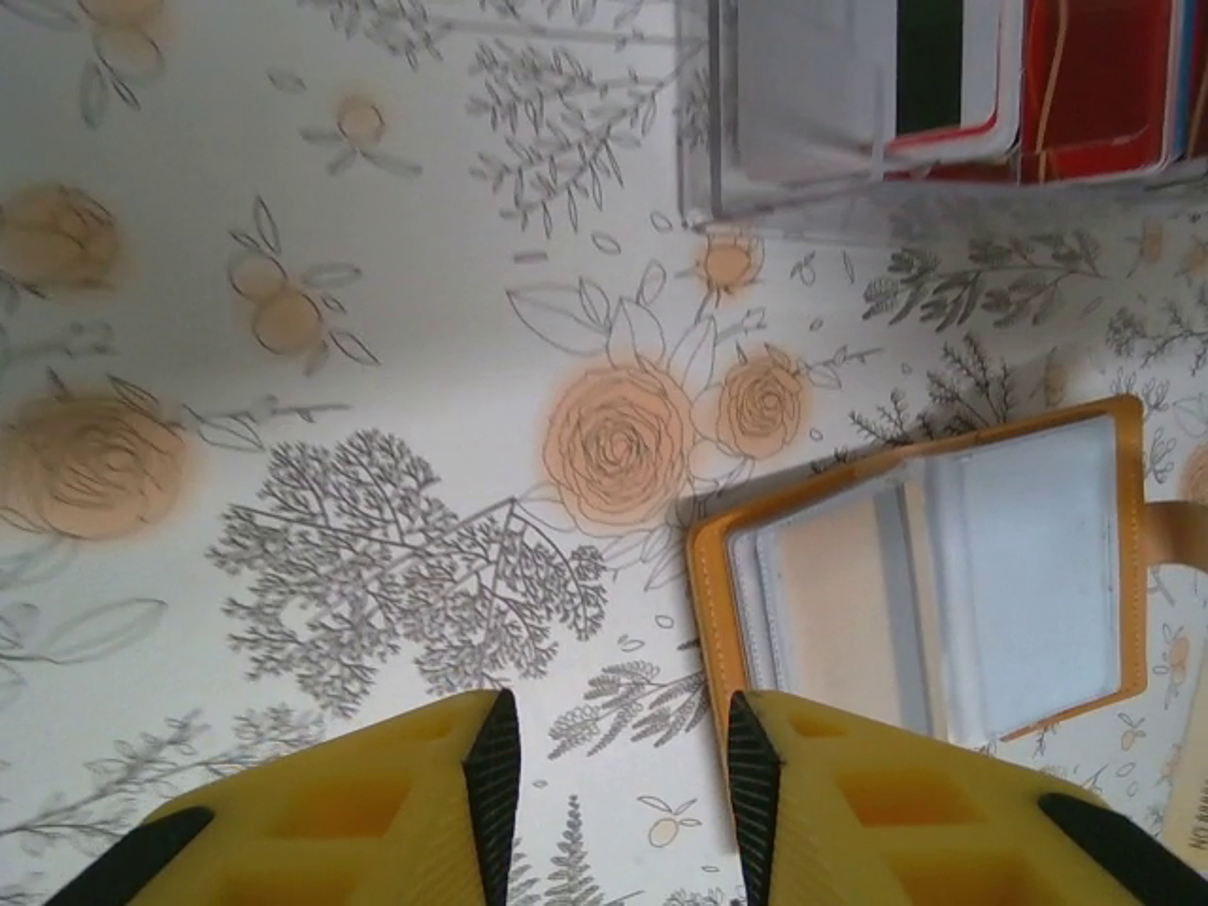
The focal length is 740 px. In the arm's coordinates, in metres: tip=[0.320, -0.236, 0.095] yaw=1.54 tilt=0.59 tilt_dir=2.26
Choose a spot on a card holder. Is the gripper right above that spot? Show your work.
Card holder: at (946, 589)
Where the gripper would land: (463, 586)
Gap right in the image ≈ 0.140 m
Gap up in the image ≈ -0.017 m
Image right, in the arm's axes = (cos(yaw), sin(yaw)) = (cos(1.54), sin(1.54)) = (0.031, 1.000)
Image up, in the arm's axes = (-sin(yaw), cos(yaw)) = (-1.000, 0.031)
Move = gap right × image right + gap up × image up = 0.140 × (0.031, 1.000) + (-0.017) × (-1.000, 0.031) = (0.021, 0.139) m
New position = tip + move = (0.320, -0.236) + (0.021, 0.139) = (0.341, -0.097) m
Length of the move = √(0.021² + 0.139²) = 0.141 m
Lined up (within 0.02 m)? 0.141 ≥ 0.02, so no
